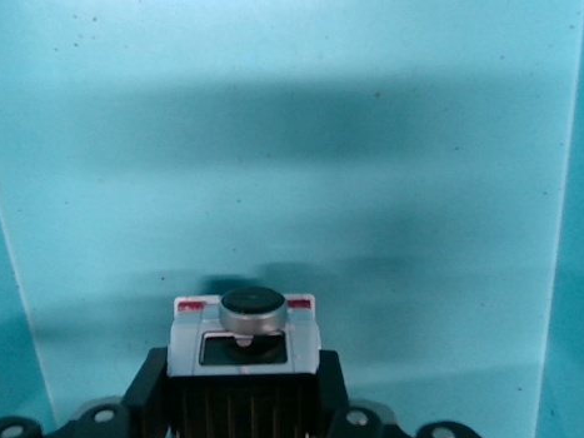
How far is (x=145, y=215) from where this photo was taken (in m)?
0.186

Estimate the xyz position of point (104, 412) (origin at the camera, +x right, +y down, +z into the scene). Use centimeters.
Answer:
(-4.6, 4.7, 11.8)

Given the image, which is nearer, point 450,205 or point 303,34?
point 303,34

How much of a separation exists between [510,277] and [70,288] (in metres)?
0.181

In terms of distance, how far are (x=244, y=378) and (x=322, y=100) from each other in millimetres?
98

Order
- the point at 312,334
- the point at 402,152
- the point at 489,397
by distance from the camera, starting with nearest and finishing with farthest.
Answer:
the point at 312,334 < the point at 402,152 < the point at 489,397

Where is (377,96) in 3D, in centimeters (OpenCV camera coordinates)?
(3.1, -4.4, 17.5)

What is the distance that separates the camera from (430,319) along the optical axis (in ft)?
0.684

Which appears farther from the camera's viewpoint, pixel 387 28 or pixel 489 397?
pixel 489 397

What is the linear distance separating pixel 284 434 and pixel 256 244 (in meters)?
0.071

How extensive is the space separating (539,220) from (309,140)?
0.322ft

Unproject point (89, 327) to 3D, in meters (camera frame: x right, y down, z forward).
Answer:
(-0.085, 0.045, 0.201)

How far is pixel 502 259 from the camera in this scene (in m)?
0.200

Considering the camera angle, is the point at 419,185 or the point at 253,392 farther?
the point at 419,185

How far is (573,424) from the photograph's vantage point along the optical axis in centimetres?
20.0

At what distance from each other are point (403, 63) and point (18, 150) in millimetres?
144

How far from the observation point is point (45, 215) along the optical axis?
184mm

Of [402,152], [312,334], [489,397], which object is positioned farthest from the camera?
[489,397]

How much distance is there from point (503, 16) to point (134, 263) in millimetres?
165

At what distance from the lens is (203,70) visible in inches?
6.64

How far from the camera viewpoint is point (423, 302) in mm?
205

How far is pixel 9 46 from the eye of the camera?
16.2cm

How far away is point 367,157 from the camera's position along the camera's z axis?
0.183 m
